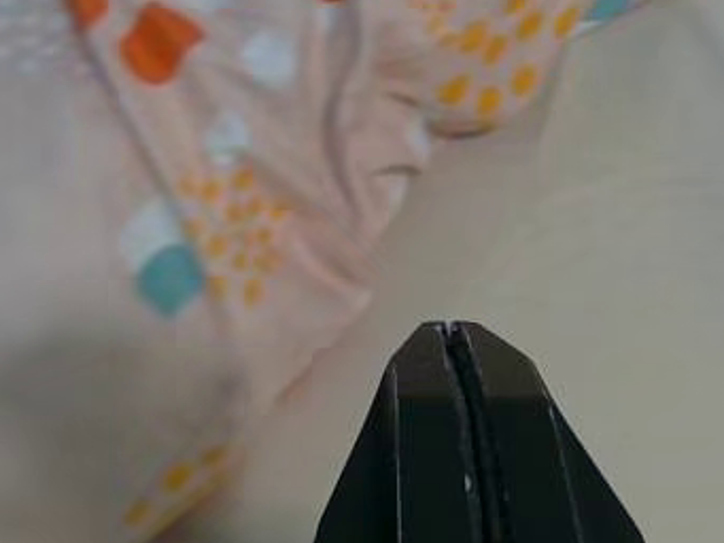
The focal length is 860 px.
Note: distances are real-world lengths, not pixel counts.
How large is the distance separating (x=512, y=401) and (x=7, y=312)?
233 millimetres

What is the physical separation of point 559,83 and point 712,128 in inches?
2.87

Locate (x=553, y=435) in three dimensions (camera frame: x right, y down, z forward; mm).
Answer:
(18, 16, 82)

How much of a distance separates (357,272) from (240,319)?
0.180 ft

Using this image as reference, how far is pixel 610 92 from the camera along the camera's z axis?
1.328 feet

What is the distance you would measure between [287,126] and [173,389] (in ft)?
0.332

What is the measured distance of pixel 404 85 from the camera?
333 millimetres

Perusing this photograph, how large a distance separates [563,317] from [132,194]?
17.7 cm

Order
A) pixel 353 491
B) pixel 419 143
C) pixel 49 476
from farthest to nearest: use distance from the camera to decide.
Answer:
pixel 419 143
pixel 49 476
pixel 353 491

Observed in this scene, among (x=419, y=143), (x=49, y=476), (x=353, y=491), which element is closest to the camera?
(x=353, y=491)

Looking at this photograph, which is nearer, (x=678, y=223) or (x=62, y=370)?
(x=62, y=370)

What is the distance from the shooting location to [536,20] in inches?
14.42

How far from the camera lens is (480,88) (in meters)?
0.365

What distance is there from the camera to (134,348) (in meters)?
0.291

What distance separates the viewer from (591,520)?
0.076 m

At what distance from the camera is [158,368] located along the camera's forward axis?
29.5cm

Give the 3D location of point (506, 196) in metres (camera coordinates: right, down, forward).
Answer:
(0.064, -0.034, 0.383)

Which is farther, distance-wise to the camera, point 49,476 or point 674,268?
point 674,268

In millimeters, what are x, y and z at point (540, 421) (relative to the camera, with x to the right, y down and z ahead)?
(17, 14, 83)

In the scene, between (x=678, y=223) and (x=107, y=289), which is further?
(x=678, y=223)

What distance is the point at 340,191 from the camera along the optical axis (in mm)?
326

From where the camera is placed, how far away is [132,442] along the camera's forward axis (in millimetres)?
290

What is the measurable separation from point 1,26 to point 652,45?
0.962 ft
